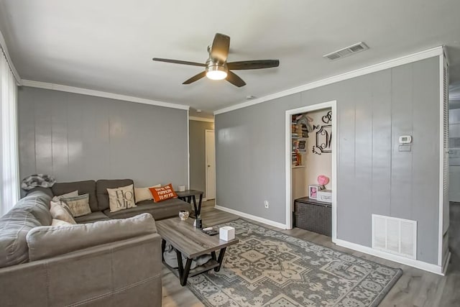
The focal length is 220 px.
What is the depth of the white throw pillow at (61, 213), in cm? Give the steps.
Opposite edges: (51, 201), (76, 223)
Actual size ≈ 36.8 cm
Size in pixels = sqrt((76 - 51)^2 + (223 - 201)^2) = 33 px
Depth = focal length * actual size / size in pixels = 220 * 36.8 / 33 = 245.3 cm
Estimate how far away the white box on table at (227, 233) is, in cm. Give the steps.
Opposite edges: (218, 233), (235, 233)
Actual size ≈ 18.7 cm
Size in pixels = 235 - 218 = 17 px
Depth = focal length * actual size / size in pixels = 220 * 18.7 / 17 = 242.0 cm
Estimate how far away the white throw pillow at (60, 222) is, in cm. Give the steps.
Opposite edges: (51, 223), (72, 223)
Actual size ≈ 19.7 cm
Size in pixels = 72 - 51 = 21 px
Depth = focal length * actual size / size in pixels = 220 * 19.7 / 21 = 206.4 cm
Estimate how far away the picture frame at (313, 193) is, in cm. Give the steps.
Opposite edges: (313, 185), (313, 199)
Actual size ≈ 27.9 cm
Size in pixels = 199 - 185 = 14 px
Depth = focal length * actual size / size in pixels = 220 * 27.9 / 14 = 438.4 cm
